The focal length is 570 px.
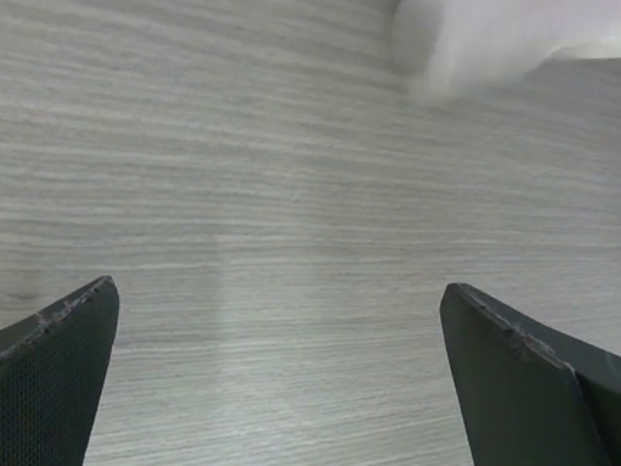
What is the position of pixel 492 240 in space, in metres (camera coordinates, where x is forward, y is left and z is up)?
(0.366, -0.118, -0.005)

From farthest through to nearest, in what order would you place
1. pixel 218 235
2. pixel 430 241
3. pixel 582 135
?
pixel 582 135, pixel 430 241, pixel 218 235

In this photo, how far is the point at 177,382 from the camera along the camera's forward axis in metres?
0.244

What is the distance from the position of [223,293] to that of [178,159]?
6.6 cm

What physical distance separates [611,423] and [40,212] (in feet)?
0.707

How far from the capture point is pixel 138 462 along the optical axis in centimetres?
23.1

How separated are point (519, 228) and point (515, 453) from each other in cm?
29.8

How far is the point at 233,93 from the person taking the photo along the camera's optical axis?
28.3 cm

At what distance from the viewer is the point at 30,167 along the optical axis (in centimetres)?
22.7

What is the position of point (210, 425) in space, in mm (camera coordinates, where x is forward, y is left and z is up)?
(249, 45, -85)

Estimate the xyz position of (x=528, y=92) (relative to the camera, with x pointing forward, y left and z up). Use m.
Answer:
(0.413, -0.160, 0.103)

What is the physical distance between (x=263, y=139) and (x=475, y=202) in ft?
0.502

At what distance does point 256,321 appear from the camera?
269 mm

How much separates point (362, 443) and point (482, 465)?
17.6 cm

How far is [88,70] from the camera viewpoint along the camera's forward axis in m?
0.246

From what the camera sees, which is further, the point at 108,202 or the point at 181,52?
the point at 181,52

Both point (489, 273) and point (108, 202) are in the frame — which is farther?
point (489, 273)

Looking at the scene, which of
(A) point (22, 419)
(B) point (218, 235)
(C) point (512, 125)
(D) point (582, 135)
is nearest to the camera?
(A) point (22, 419)

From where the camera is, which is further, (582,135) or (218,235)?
(582,135)

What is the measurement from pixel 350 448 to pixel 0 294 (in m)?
0.179

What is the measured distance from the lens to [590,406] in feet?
0.264

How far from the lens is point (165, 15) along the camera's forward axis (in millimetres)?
270

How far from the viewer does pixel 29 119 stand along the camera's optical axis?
0.754 feet
